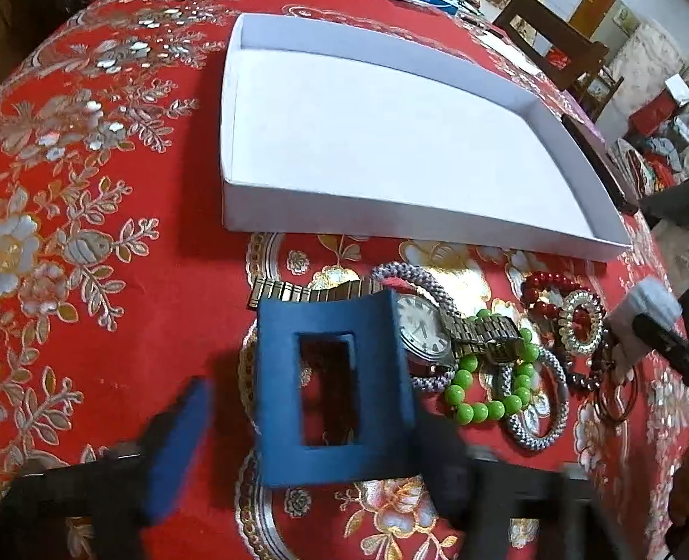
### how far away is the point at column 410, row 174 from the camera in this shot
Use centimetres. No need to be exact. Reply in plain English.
In camera coordinates, the point at column 410, row 174 has a depth of 21 centimetres.

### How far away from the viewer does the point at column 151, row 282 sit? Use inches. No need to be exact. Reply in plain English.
The point at column 151, row 282 lies at roughly 5 inches from the camera.

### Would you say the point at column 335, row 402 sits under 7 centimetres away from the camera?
No

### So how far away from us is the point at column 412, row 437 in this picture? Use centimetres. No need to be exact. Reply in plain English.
Along the camera's viewing axis, the point at column 412, row 437 is 10 centimetres out.

